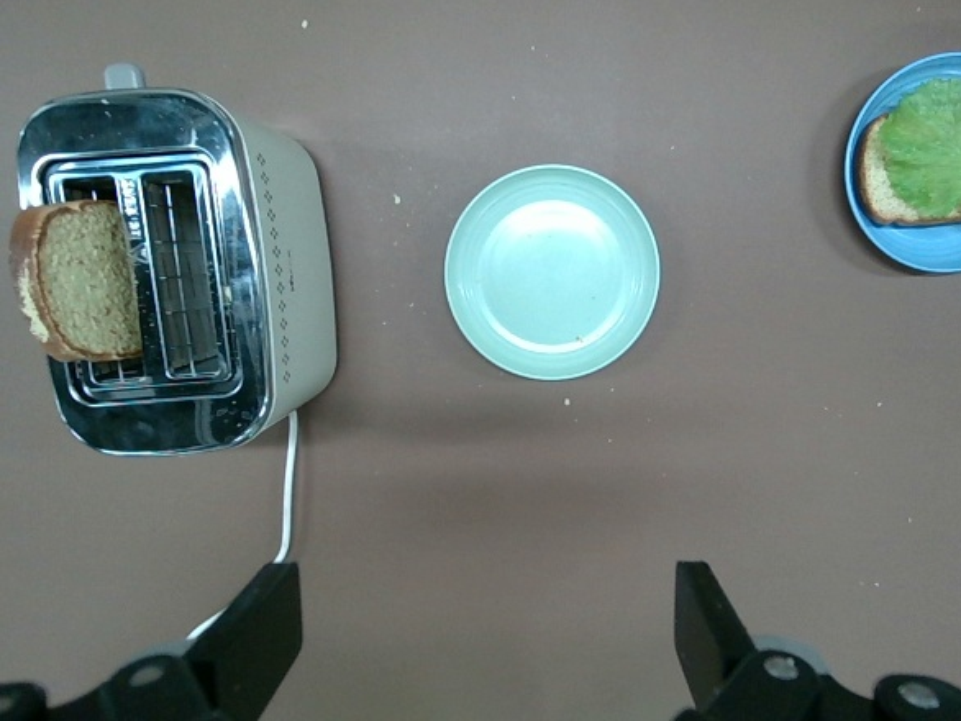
Query: If the photo is rotated 180 degrees, on which side of the toaster @ (217,195) does the crust @ (30,222) appear, left or right?
A. right
B. left
Result: A
Query: Were the toaster @ (217,195) and the crust @ (30,222) swapped, would the camera then see the toaster @ (217,195) to the right or left of the crust @ (30,222)?
A. left
B. right
Result: A
